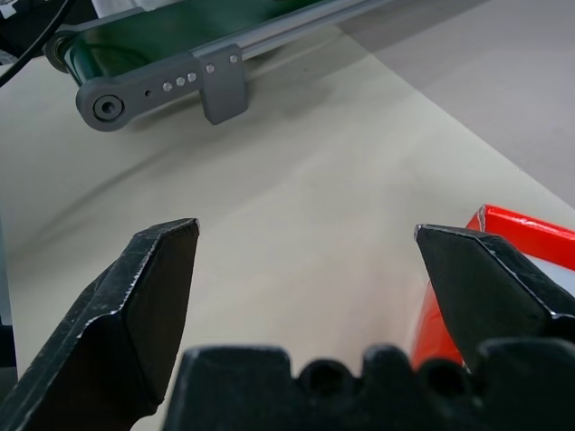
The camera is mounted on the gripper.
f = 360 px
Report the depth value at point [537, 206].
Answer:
Depth: 235 mm.
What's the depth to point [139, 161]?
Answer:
Estimated at 273 mm.
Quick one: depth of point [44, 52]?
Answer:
That's 263 mm.
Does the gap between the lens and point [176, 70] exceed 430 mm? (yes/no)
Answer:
No.
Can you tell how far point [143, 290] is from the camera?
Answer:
About 64 mm from the camera.
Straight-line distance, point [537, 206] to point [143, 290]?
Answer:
It comes to 257 mm.
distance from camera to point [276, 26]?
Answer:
Somewhere near 280 mm.
